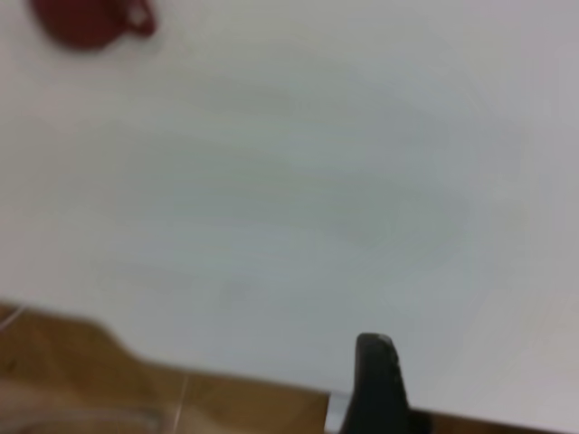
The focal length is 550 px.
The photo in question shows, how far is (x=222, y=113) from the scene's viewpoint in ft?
1.688

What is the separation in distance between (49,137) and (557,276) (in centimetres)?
46.3

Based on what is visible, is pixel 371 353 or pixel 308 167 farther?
pixel 308 167

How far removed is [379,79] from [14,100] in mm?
341

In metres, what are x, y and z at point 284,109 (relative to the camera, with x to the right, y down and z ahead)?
(0.000, -0.105, 0.518)

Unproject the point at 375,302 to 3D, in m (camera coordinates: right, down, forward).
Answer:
(0.077, 0.068, 0.463)

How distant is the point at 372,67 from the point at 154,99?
0.210 metres

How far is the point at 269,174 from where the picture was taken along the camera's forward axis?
1.631 ft

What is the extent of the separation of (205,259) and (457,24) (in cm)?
34.2

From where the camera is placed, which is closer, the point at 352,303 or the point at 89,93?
the point at 352,303

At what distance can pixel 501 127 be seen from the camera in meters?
0.519

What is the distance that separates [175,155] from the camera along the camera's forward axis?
500 mm

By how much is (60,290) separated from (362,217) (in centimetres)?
26.2

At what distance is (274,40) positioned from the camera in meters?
0.541

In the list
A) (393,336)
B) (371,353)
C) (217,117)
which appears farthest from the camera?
(217,117)

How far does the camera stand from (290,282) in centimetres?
46.6

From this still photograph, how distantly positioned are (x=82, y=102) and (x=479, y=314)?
399 mm

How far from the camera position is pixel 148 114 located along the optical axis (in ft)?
1.678

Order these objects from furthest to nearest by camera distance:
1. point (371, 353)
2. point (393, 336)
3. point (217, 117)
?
1. point (217, 117)
2. point (393, 336)
3. point (371, 353)

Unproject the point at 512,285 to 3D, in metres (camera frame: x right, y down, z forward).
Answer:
(0.194, 0.054, 0.472)

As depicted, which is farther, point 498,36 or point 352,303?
point 498,36

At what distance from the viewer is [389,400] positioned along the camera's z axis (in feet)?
0.316

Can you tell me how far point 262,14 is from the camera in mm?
549
